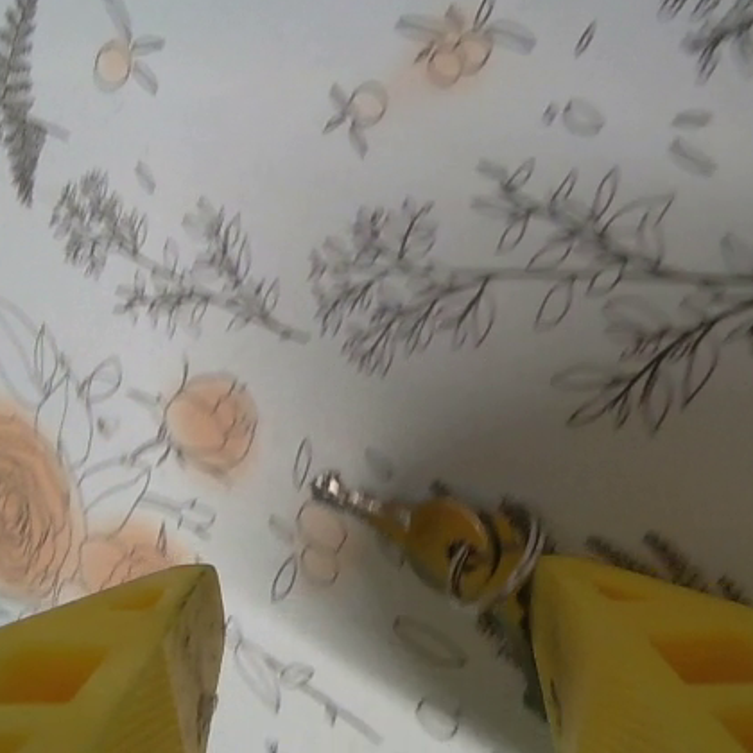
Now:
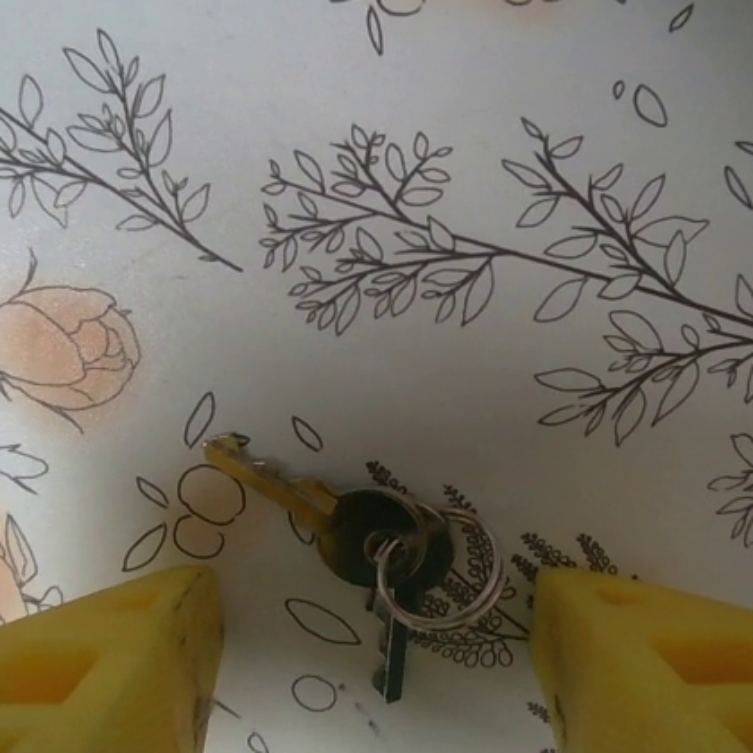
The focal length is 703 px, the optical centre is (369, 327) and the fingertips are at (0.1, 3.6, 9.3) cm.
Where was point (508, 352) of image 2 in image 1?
[521, 362]
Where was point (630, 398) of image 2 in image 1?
[651, 383]
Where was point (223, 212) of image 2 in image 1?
[289, 298]
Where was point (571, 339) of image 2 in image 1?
[574, 339]
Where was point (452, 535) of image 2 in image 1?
[516, 539]
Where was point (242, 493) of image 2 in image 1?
[343, 522]
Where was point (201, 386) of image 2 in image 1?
[299, 435]
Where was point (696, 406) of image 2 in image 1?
[725, 378]
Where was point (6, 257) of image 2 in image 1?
[171, 364]
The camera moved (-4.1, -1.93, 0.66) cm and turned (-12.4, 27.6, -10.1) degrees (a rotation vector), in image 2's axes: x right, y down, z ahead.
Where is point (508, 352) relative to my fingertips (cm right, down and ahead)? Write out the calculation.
In image 1: (521, 362)
Lens distortion: small
Corrected for the turn = (521, 362) rotated by (12.4, -27.6, 10.1) degrees = (181, 202)
Shift in x = 181 - 508 = -327 px
Pixels from centre = 181 - 369 = -188 px
Depth = (focal length * move right - pixels from centre * move ahead) / shift = (703 * (-4.1) - (-188) * 0.66) / (-327) = (-2882.3 - (-124.08)) / (-327) = -2758.22 / (-327) = 8.4 cm
Right of the camera = (x - centre x) * depth / focal length = (508 - 369) * 8.4 / 703 = 1.7 cm
Down from the camera = (y - centre y) * depth / focal length = (352 - 327) * 8.4 / 703 = 0.3 cm
Offset = (right, down, depth) - fingertips = (1.7, 0.3, 8.4) - (0.1, 3.6, 9.3) = (1.6, -3.3, -0.9) cm
If I closed now, would that point be between the fingertips? no
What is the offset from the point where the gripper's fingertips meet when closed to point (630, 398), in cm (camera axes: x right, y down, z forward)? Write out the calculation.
In image 1: (651, 383)
Lens distortion: small
Corrected for the turn = (651, 383) rotated by (12.4, -27.6, 10.1) degrees = (299, 246)
Shift in x = 299 - 630 = -331 px
Pixels from centre = 299 - 369 = -70 px
Depth = (focal length * move right - pixels from centre * move ahead) / shift = (703 * (-4.1) - (-70) * 0.66) / (-331) = (-2882.3 - (-46.2)) / (-331) = -2836.1 / (-331) = 8.6 cm
Right of the camera = (x - centre x) * depth / focal length = (630 - 369) * 8.6 / 703 = 3.2 cm
Down from the camera = (y - centre y) * depth / focal length = (398 - 327) * 8.6 / 703 = 0.9 cm
Offset = (right, down, depth) - fingertips = (3.2, 0.9, 8.6) - (0.1, 3.6, 9.3) = (3.1, -2.7, -0.7) cm
If I closed now, would that point be between the fingertips? no
